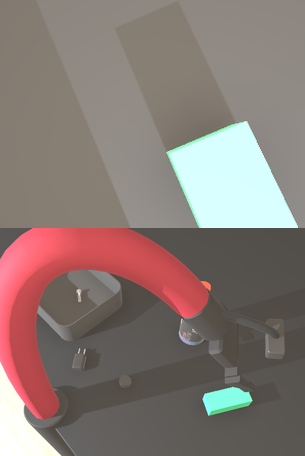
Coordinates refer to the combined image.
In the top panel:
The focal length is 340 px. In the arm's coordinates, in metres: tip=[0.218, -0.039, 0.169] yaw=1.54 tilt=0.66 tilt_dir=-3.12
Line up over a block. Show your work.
Block: at (243, 214)
Where the gripper would land if it went straight down: (145, 173)
Gap right in the image ≈ 0.044 m
Gap up in the image ≈ -0.015 m
Image right, in the arm's axes = (cos(yaw), sin(yaw)) = (cos(1.54), sin(1.54)) = (0.031, 1.000)
Image up, in the arm's axes = (-sin(yaw), cos(yaw)) = (-1.000, 0.031)
Move = gap right * image right + gap up * image up = 0.044 * (0.031, 1.000) + (-0.015) * (-1.000, 0.031) = (0.016, 0.044) m
New position = tip + move = (0.218, -0.039) + (0.016, 0.044) = (0.234, 0.005) m
Length of the move = sqrt(0.016^2 + 0.044^2) = 0.047 m
Already lined up (within 0.02 m)? 0.047 >= 0.02, so no
